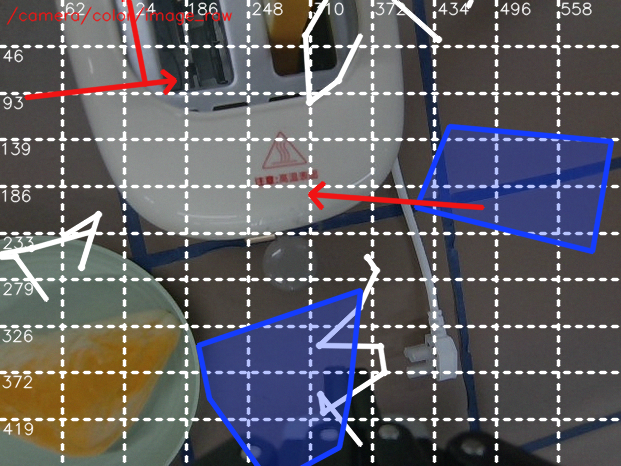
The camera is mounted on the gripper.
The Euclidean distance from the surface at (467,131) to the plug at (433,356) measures eighteen centimetres.
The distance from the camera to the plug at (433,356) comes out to thirty-six centimetres.
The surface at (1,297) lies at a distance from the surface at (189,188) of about twenty-two centimetres.
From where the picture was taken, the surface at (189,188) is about seventeen centimetres away.
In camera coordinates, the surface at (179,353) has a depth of thirty-two centimetres.
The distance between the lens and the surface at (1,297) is thirty centimetres.
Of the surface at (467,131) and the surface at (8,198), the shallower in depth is the surface at (8,198).
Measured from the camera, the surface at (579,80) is thirty-eight centimetres away.
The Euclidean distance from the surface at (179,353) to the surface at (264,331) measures six centimetres.
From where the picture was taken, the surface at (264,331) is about thirty-four centimetres away.
